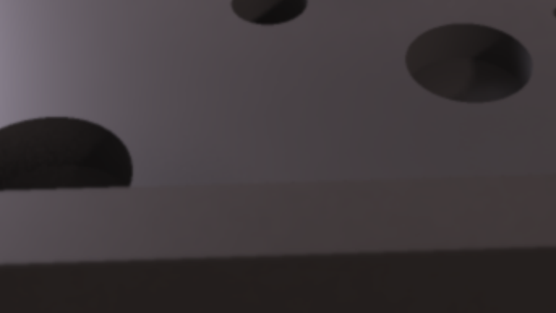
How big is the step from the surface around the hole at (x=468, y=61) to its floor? 1 centimeter
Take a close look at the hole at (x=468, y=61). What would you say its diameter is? 3 centimeters
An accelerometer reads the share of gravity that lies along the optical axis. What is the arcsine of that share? 44 degrees
